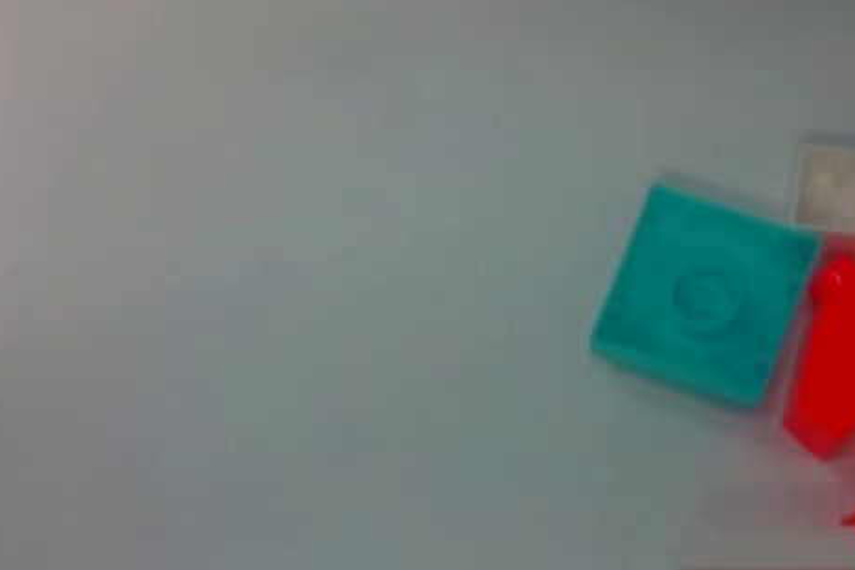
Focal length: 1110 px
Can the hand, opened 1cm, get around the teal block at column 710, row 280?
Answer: no
